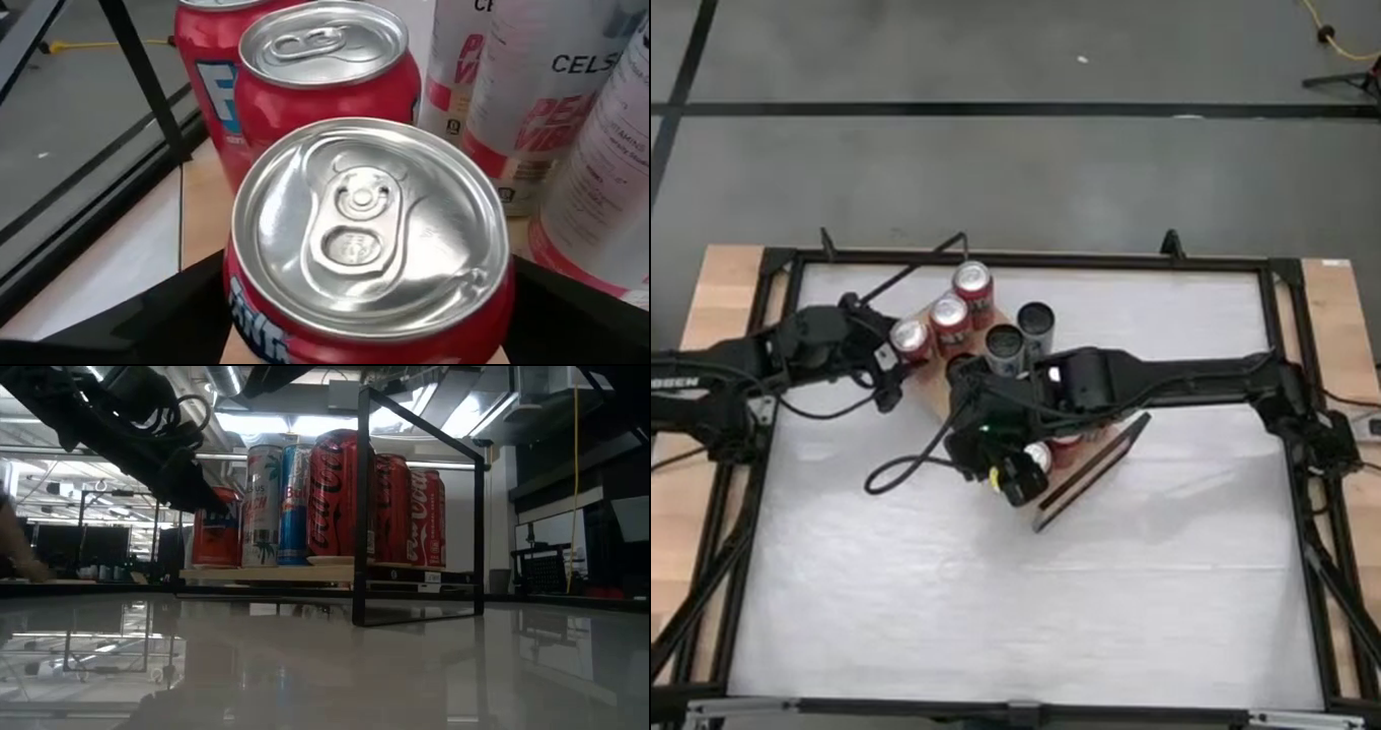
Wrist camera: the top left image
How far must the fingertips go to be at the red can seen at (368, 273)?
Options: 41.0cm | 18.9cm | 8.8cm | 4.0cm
4.0cm

